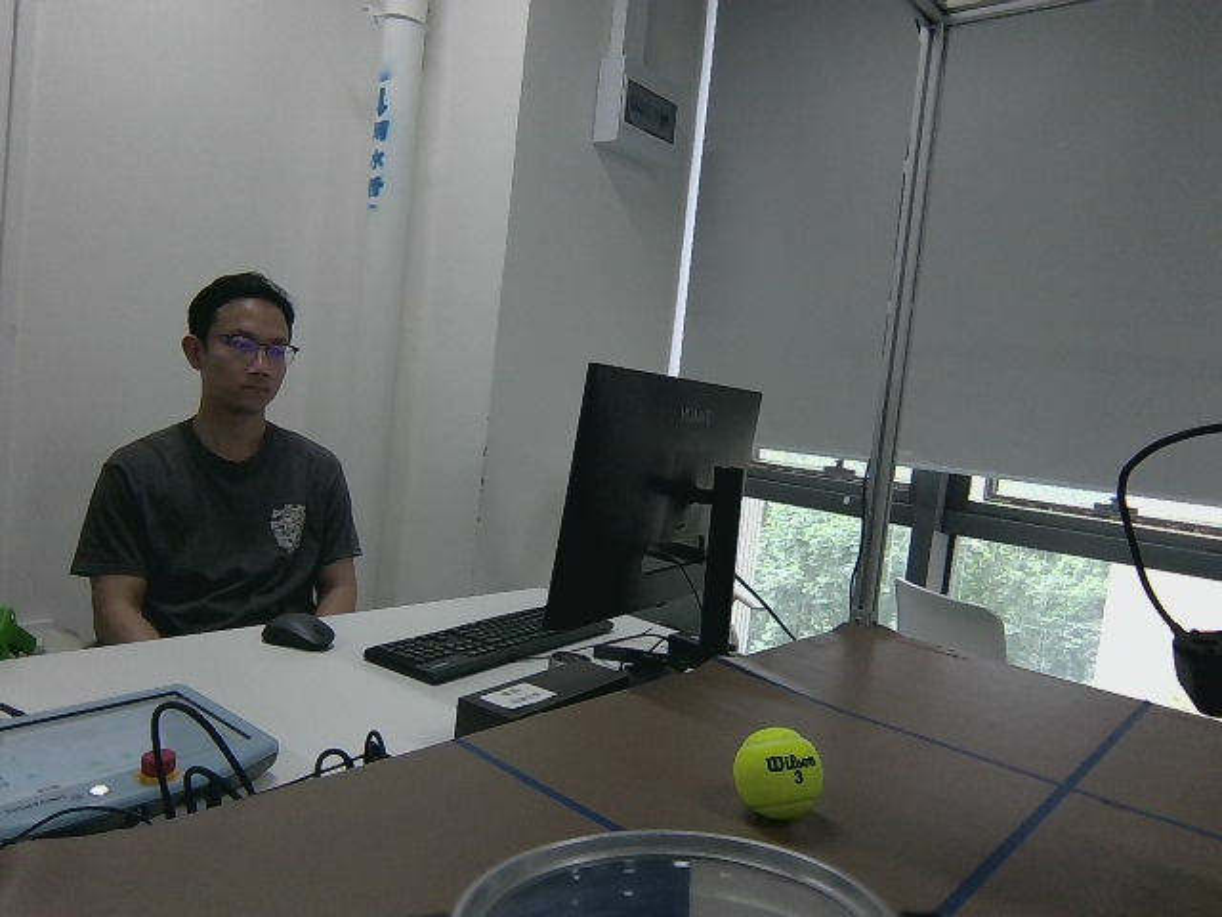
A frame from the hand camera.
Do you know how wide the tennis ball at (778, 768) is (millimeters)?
66 mm.
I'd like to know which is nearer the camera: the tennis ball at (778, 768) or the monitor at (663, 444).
The tennis ball.
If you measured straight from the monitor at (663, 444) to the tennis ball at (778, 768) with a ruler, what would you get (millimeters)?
547 mm.
